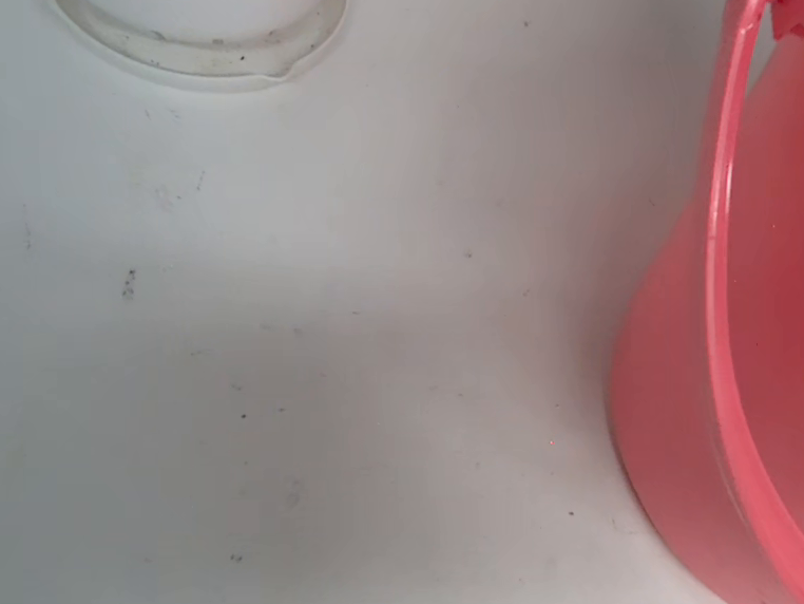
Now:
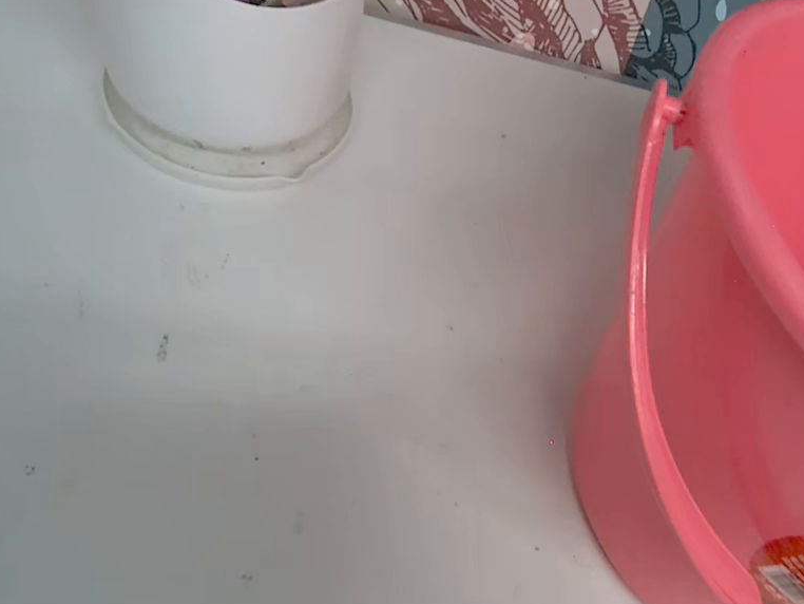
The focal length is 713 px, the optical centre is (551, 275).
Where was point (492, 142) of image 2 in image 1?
[512, 29]
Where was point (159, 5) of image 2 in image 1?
out of view
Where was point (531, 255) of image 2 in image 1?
[560, 165]
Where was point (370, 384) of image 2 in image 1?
[376, 324]
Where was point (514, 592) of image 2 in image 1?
[546, 565]
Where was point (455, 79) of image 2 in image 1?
out of view
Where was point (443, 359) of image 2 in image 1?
[460, 292]
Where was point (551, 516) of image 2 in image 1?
[587, 475]
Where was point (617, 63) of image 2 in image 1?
out of view
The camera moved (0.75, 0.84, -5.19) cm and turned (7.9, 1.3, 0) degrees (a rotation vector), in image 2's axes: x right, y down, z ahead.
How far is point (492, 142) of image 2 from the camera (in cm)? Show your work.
Same point in image 1: (512, 29)
Lens distortion: small, but non-square pixels can throw off triangulation
Depth: about 43.6 cm
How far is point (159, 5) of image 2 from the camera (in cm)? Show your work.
Same point in image 1: out of view, so can't triangulate
Depth: about 27.0 cm
